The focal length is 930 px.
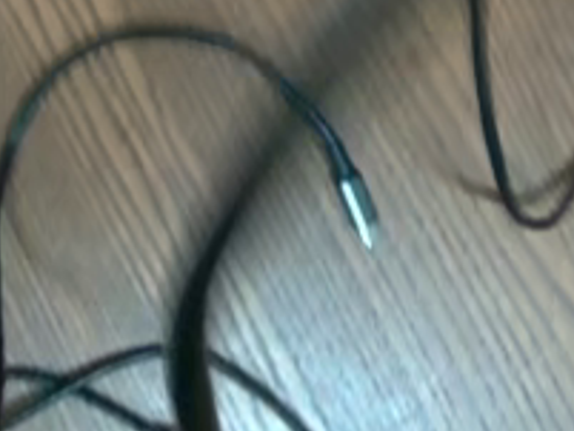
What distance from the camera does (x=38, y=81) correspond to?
360mm

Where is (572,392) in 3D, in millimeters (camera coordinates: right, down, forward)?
(120, 75, 399)

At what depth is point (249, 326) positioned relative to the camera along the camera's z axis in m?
0.38

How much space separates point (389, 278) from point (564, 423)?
0.10 m

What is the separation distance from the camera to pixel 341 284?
1.252 feet

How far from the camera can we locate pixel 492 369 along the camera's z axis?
0.39m

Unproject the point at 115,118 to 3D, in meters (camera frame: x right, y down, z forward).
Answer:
(-0.068, -0.038, 0.366)

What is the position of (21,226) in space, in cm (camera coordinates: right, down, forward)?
(-10.5, 0.5, 36.0)

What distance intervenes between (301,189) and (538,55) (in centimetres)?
11.5

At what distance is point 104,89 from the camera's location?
1.197ft

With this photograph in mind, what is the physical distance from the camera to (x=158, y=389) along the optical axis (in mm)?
370

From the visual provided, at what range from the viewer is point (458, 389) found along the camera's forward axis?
39.1cm

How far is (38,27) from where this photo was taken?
360mm

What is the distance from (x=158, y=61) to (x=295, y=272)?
0.10 m

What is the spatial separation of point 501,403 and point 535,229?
0.07 m

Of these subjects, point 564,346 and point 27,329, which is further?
point 564,346

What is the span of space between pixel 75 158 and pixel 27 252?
1.64 inches

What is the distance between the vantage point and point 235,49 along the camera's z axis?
372mm

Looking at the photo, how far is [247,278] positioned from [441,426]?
103mm
